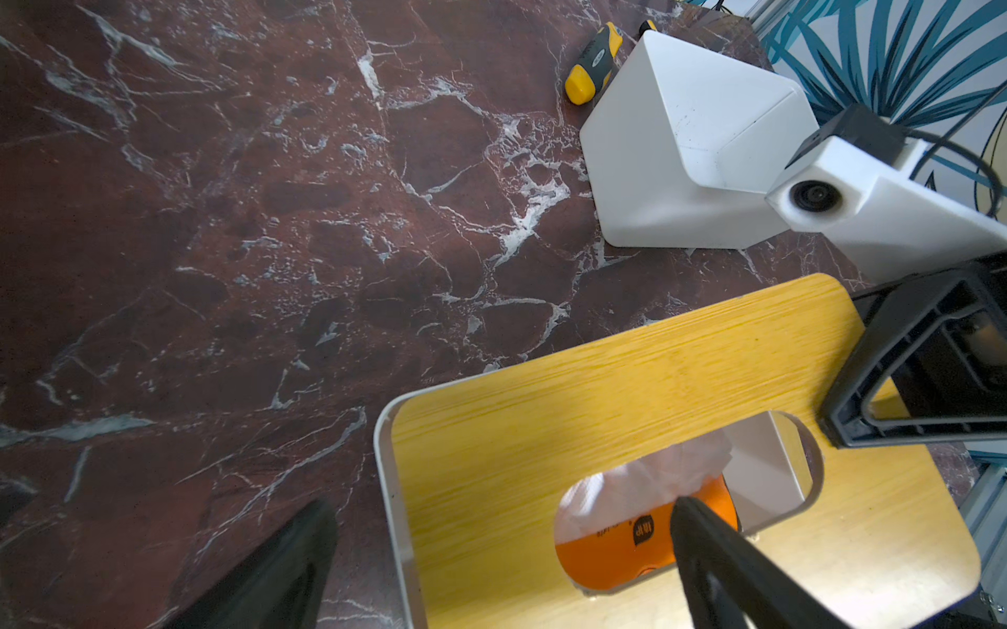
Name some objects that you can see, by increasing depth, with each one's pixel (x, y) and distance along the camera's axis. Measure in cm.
yellow wooden box: [475, 472], 12.6 cm
orange package: [611, 557], 15.2 cm
yellow black screwdriver: [591, 72], 34.8 cm
white box: [684, 147], 40.3 cm

